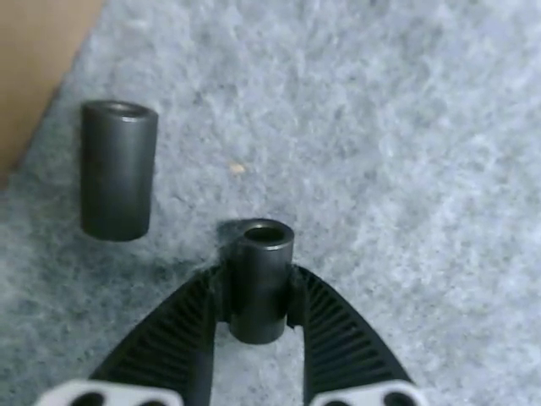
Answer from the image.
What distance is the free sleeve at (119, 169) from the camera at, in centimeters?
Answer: Approximately 11.3 cm
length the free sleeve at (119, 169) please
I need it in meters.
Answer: Approximately 0.044 m
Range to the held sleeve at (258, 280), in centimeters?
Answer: Approximately 11.5 cm
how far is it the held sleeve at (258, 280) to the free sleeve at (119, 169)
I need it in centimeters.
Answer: Approximately 5.3 cm
